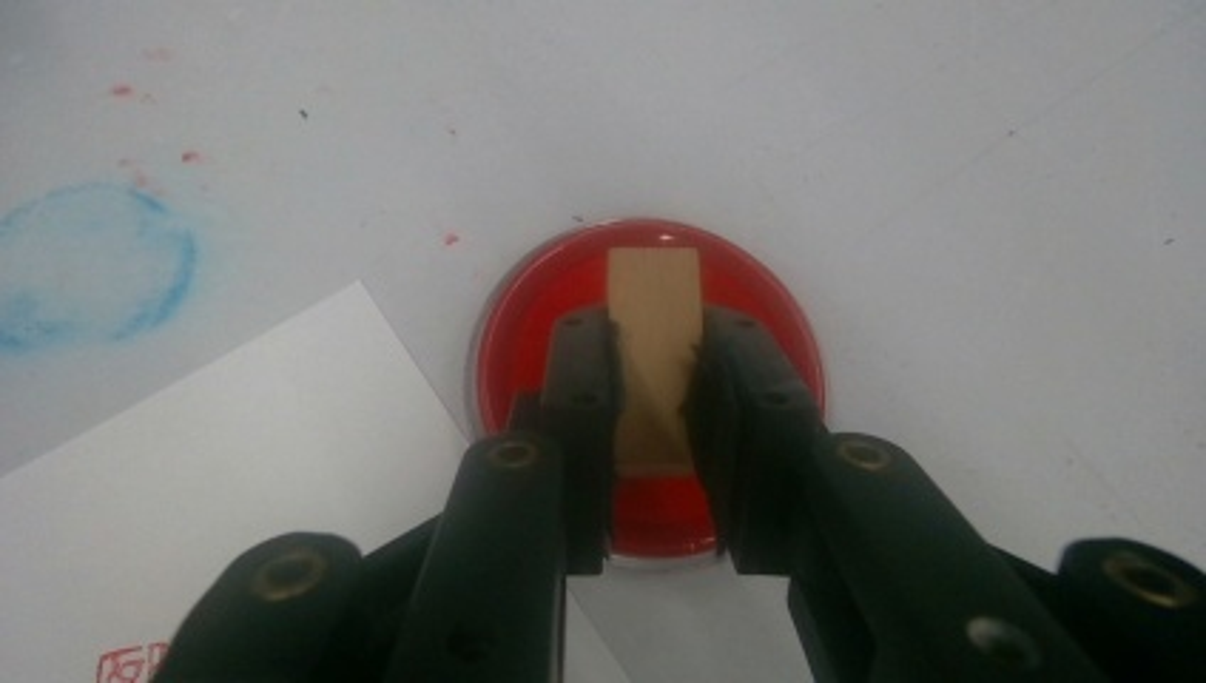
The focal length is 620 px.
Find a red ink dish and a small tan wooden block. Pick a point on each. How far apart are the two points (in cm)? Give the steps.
Red ink dish: pixel (664, 530), depth: about 12.1 cm
Small tan wooden block: pixel (655, 303), depth: about 10.6 cm
Gap in the image plane: about 4.4 cm
Depth gap = 12.1 - 10.6 = 1.5 cm
Total distance = sqrt(gap in the image plane^2 + depth gap^2) = sqrt(4.4^2 + 1.5^2) = 4.6 cm
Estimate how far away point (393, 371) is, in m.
0.14
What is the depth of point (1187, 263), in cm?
17.5
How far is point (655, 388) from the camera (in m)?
0.10
